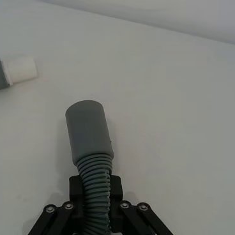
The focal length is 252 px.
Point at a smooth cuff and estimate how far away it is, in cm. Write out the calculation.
Location: (87, 128)
Edges: (68, 134), (107, 127)
Size in the image = √((107 − 68)² + (134 − 127)²) = 40 px
Real size ≈ 2.7 cm
Distance from the camera = focal length × real size / size in the image = 252 × 2.7 / 40 = 17.0 cm
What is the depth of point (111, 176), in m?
0.16
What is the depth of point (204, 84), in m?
0.20
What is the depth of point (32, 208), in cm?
15.7
